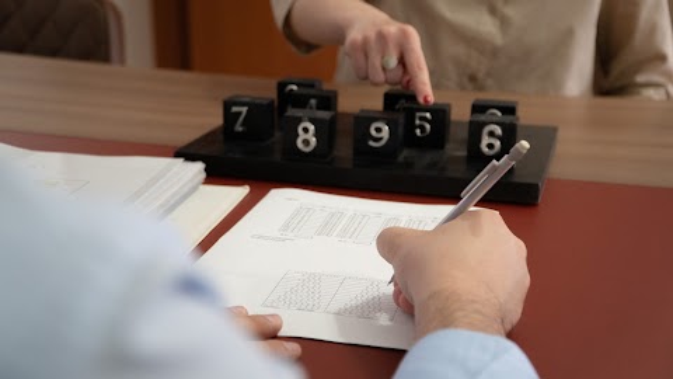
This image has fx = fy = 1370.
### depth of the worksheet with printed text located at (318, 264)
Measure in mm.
1168 millimetres.

